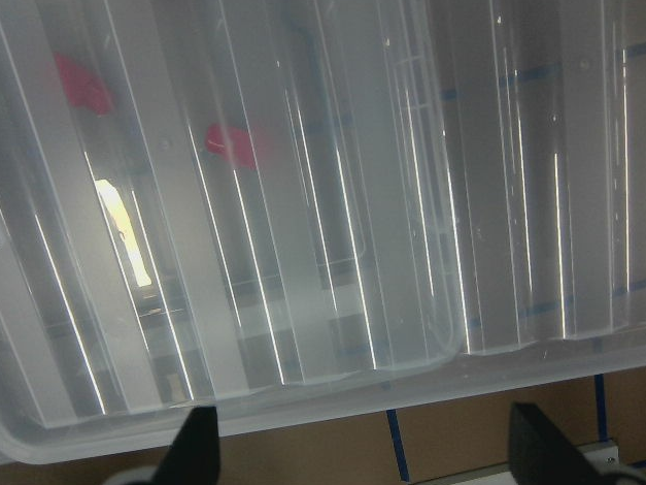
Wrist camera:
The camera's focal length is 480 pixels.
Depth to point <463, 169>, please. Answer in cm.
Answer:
28.9
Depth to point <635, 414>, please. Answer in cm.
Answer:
54.4
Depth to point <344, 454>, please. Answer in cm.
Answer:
54.6
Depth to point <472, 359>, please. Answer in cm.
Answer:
31.7
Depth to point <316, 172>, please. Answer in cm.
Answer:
29.2
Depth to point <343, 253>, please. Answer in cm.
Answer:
30.6
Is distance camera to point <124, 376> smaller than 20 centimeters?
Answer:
No
